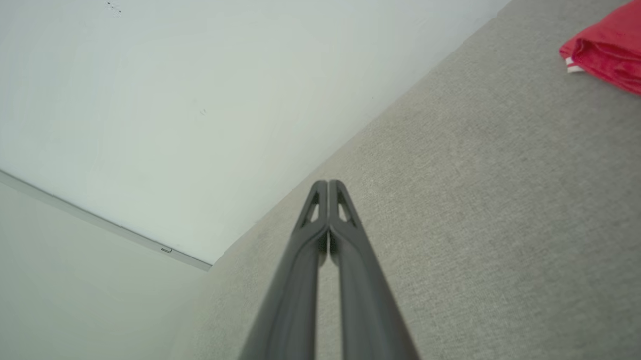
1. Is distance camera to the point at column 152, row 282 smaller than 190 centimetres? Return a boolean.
True
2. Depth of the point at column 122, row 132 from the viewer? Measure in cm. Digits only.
72.6
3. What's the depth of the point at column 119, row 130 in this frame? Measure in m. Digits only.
0.721
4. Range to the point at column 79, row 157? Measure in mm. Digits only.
796
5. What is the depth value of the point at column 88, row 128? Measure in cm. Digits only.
72.1
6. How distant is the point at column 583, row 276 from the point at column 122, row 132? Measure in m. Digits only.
0.940
